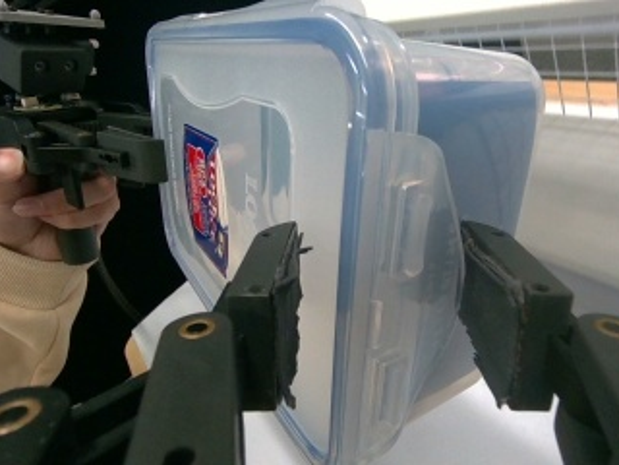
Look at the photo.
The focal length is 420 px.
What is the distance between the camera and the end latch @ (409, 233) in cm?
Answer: 8.7
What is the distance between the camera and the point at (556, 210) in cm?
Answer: 32.2
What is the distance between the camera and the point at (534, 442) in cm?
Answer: 24.2
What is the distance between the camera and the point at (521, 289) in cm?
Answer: 6.8
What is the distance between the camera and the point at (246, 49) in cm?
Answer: 12.7
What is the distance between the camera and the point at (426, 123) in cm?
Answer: 8.6
